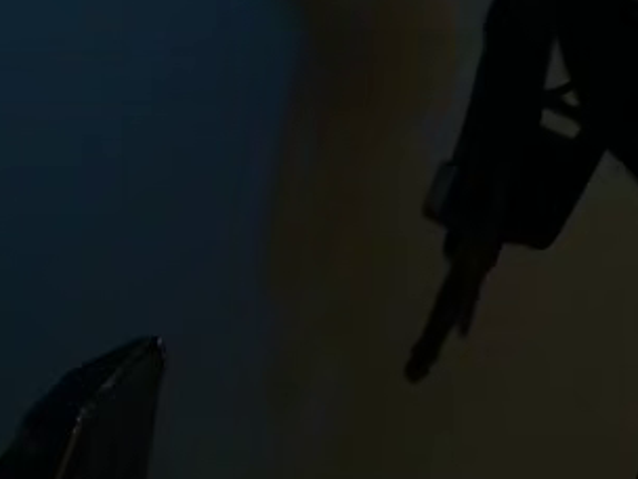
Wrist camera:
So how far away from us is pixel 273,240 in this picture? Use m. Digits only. 0.221
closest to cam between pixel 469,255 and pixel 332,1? pixel 469,255
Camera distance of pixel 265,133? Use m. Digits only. 0.211
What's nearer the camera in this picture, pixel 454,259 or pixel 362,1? pixel 454,259
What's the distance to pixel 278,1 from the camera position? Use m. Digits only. 0.200
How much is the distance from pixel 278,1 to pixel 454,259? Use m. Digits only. 0.074
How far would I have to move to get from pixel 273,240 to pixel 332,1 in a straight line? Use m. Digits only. 0.062
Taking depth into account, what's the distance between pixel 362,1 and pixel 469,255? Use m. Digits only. 0.075
